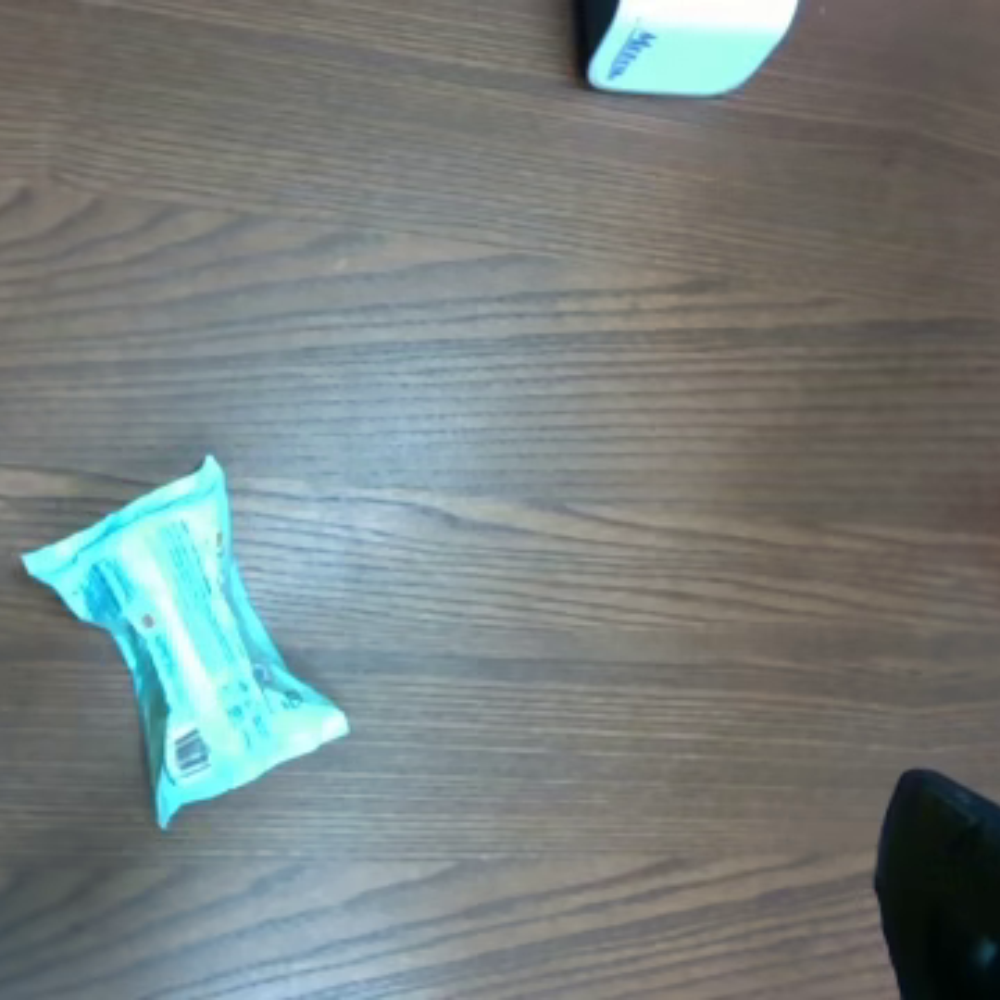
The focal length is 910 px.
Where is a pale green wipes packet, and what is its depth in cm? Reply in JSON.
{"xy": [145, 573], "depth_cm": 35.0}
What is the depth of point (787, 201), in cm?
47.0
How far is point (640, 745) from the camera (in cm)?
42.4
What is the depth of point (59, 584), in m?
0.348
